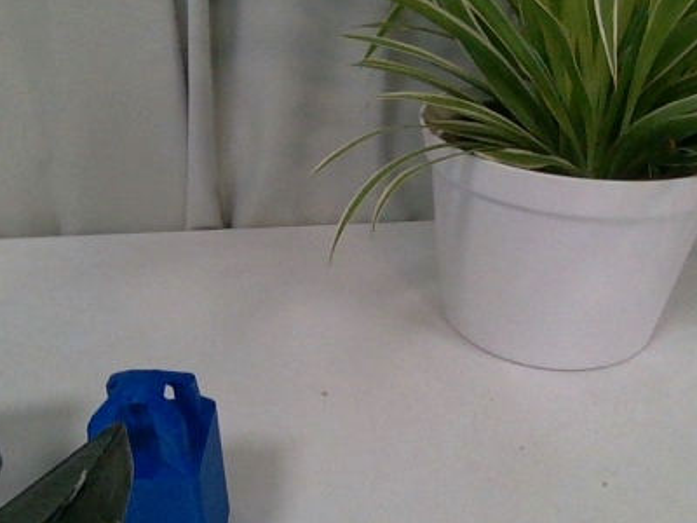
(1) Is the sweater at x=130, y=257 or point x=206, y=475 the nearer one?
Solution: The camera can't see the sweater from here.
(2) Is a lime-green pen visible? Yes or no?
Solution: No
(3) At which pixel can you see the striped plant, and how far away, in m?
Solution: x=575, y=67, 0.371 m
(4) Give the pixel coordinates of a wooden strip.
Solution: There isn't a wooden strip in this view.
